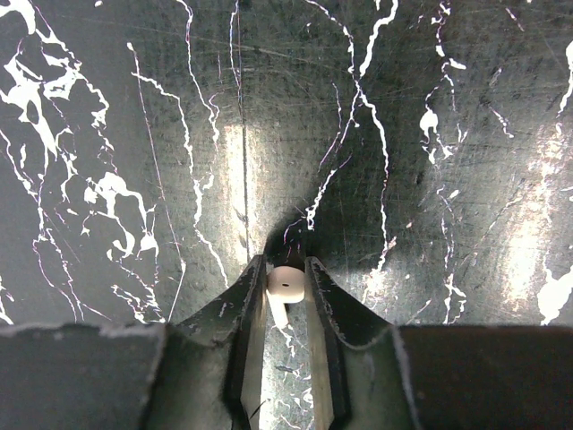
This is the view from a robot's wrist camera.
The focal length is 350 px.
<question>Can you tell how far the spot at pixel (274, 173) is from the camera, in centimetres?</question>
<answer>14.0 centimetres from the camera.</answer>
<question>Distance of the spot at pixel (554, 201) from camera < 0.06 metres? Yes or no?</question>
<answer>no</answer>
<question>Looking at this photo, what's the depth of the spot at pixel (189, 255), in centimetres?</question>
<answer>About 16.3 centimetres.</answer>
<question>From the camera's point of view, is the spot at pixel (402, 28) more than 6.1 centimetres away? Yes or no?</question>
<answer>yes</answer>
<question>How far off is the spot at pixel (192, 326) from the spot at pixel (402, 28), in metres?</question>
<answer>Around 0.109 metres.</answer>
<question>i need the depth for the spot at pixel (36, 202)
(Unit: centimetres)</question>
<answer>17.0 centimetres from the camera.</answer>
